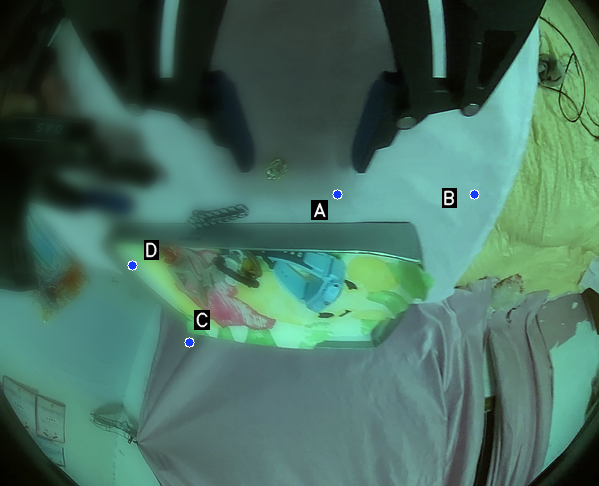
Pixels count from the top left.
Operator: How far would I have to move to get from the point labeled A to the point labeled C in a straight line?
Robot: That's roughly 44.3 inches.
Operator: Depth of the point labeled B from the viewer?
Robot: Somewhere near 5.5 inches.
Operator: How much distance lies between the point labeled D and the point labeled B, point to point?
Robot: My estimate is 15.9 inches.
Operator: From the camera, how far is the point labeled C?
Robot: That's 36.3 inches.
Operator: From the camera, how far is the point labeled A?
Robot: That's 6.3 inches.
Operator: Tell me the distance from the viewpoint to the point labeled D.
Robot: 10.3 inches or so.
